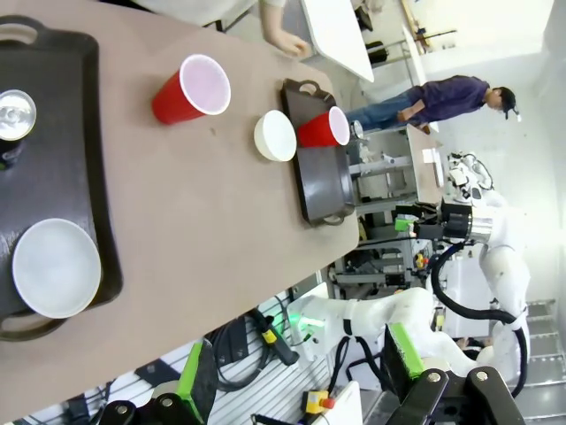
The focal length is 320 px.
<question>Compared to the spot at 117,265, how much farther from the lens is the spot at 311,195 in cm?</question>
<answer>45.2</answer>
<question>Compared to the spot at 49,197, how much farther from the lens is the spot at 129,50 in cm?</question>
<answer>10.4</answer>
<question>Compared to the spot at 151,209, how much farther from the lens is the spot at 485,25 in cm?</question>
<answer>238.2</answer>
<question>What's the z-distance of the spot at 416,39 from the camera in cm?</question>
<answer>329.1</answer>
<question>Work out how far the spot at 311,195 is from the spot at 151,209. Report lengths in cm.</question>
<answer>46.7</answer>
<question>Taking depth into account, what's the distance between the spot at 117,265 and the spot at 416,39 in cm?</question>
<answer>412.6</answer>
